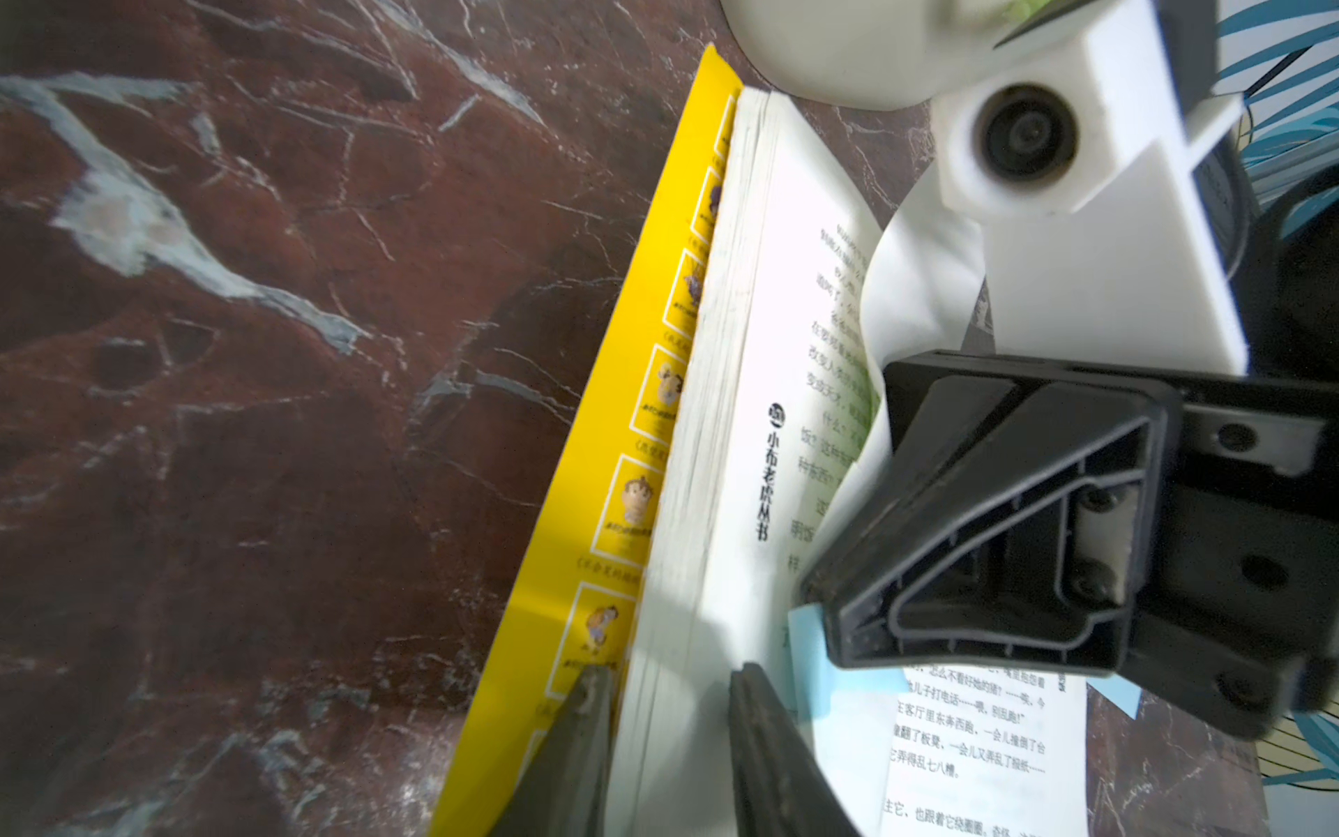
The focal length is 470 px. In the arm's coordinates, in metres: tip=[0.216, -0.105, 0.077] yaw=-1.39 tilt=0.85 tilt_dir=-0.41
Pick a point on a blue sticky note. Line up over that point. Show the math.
Blue sticky note: at (820, 678)
Going straight down, the gripper lands at: (668, 681)
Gap right in the picture ≈ 0.027 m
Gap up in the picture ≈ -0.001 m
Picture right, in the arm's axes = (cos(yaw), sin(yaw)) = (cos(-1.39), sin(-1.39)) = (0.180, -0.984)
Picture up, in the arm's axes = (-sin(yaw), cos(yaw)) = (0.984, 0.180)
Move = gap right × picture right + gap up × picture up = 0.027 × (0.180, -0.984) + (-0.001) × (0.984, 0.180) = (0.004, -0.027) m
Target = tip + move = (0.216, -0.105) + (0.004, -0.027) = (0.220, -0.132) m
Length of the move = √(0.004² + (-0.027)²) = 0.027 m
Already lined up (within 0.02 m)? 0.027 ≥ 0.02, so no
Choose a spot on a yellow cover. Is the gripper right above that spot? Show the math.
Yellow cover: at (569, 617)
Going straight down, the gripper lands at: (668, 681)
Gap right in the picture ≈ -0.019 m
Gap up in the picture ≈ 0.012 m
Picture right, in the arm's axes = (cos(yaw), sin(yaw)) = (cos(-1.39), sin(-1.39)) = (0.180, -0.984)
Picture up, in the arm's axes = (-sin(yaw), cos(yaw)) = (0.984, 0.180)
Move = gap right × picture right + gap up × picture up = -0.019 × (0.180, -0.984) + 0.012 × (0.984, 0.180) = (0.008, 0.021) m
Target = tip + move = (0.216, -0.105) + (0.008, 0.021) = (0.224, -0.084) m
Length of the move = √(0.008² + 0.021²) = 0.022 m
Lined up (within 0.02 m)? 0.022 ≥ 0.02, so no
